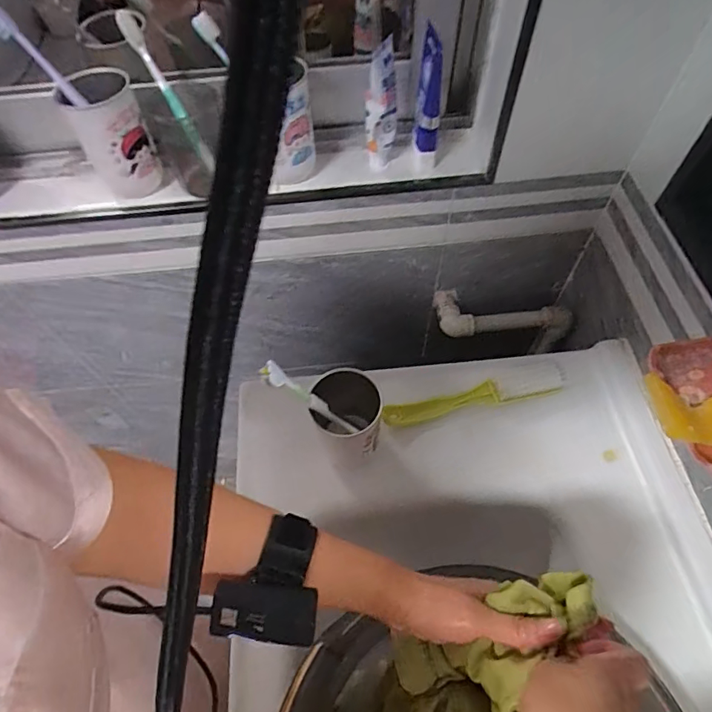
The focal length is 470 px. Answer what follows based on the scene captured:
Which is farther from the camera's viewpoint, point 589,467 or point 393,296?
point 393,296

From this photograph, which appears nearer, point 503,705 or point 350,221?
point 503,705

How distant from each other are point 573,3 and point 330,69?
0.309 metres

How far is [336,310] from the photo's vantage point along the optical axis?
0.799m

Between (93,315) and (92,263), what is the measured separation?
131 mm

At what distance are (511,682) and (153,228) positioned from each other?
60.9cm

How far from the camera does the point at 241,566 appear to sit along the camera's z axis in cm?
34.6

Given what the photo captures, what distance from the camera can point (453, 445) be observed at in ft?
1.921

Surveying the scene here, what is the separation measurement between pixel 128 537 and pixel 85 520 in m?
0.054

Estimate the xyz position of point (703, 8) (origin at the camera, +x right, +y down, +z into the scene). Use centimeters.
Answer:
(31.6, -31.7, 42.7)

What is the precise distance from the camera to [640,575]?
50.7 centimetres

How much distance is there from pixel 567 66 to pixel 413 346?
0.504 m

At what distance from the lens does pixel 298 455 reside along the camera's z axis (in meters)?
0.561

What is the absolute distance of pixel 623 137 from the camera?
54.4cm

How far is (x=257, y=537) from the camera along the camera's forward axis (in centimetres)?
35.9

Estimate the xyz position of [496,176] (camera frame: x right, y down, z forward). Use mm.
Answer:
(174, -221, 578)

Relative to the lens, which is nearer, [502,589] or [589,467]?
[502,589]

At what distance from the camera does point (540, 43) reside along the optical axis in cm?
43.8

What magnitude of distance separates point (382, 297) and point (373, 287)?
2.9cm

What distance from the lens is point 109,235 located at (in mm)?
618

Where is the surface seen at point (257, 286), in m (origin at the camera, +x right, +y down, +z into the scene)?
(-0.154, -0.109, 0.732)

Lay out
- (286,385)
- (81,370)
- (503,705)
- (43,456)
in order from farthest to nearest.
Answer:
(81,370) > (286,385) > (503,705) > (43,456)

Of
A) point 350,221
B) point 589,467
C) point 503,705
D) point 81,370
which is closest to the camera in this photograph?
point 503,705
